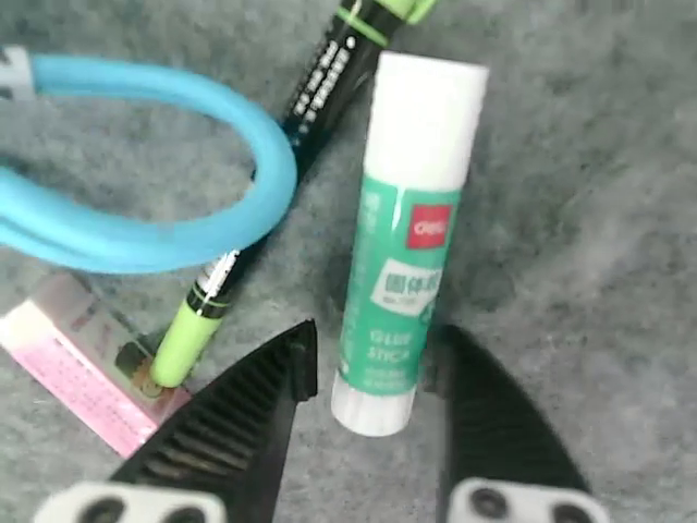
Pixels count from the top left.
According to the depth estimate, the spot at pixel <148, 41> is 10 cm from the camera.
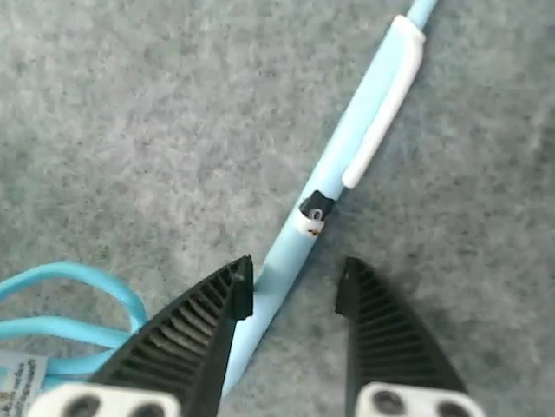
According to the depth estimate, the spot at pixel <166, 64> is 15 cm from the camera.
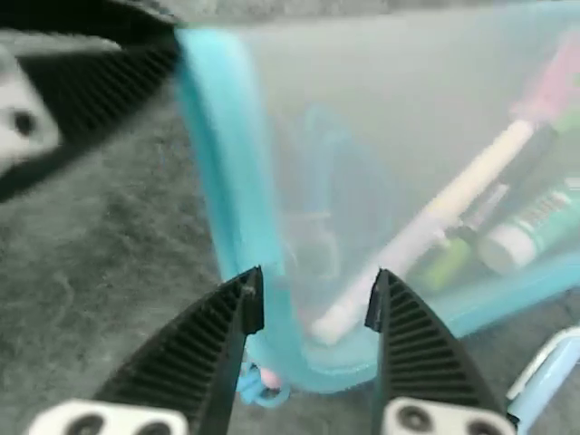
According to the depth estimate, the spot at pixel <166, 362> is 9 cm from the camera.
